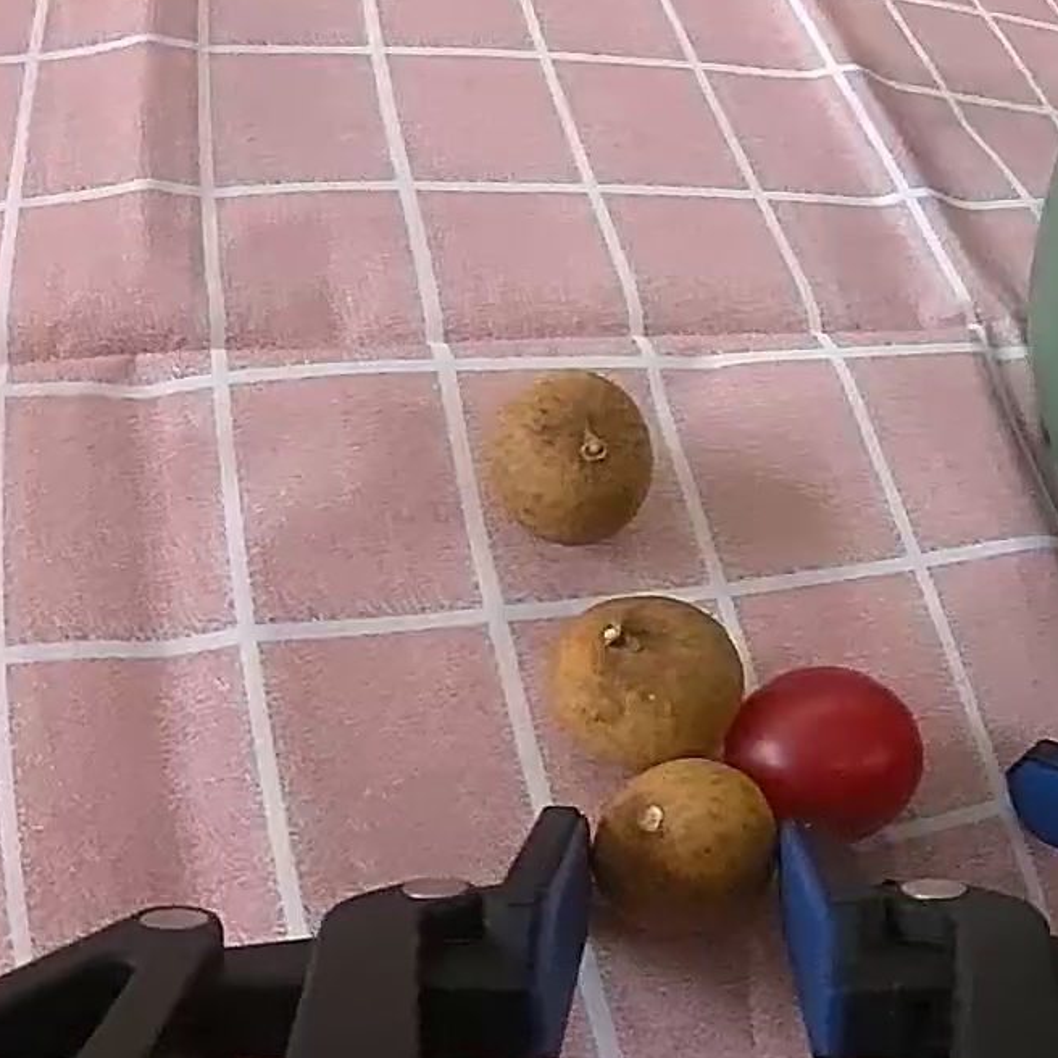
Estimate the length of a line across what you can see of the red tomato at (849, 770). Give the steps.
Real span ≈ 2.8 cm
Edges: (767, 681), (895, 820)
Span in pixels = sqrt((895 - 767)^2 + (820 - 681)^2) = 189 px
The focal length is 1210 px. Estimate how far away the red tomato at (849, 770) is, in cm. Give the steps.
Distance from the camera = focal length * real span / span in pixels = 1210 * 2.8 / 189 = 17.9 cm
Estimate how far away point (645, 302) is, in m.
0.225
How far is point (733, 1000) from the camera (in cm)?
16.4
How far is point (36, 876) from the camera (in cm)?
13.9
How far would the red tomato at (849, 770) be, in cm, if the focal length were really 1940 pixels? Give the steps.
Distance from the camera = focal length * real span / span in pixels = 1940 * 2.8 / 189 = 28.7 cm
